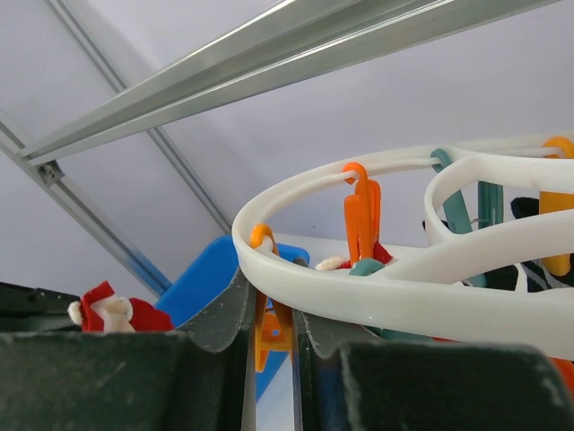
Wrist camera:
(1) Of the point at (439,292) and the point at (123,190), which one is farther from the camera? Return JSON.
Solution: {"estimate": "point at (123,190)"}
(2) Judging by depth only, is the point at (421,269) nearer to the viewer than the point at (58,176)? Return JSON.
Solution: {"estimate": true}
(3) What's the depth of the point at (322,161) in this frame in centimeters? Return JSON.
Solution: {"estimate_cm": 65.3}
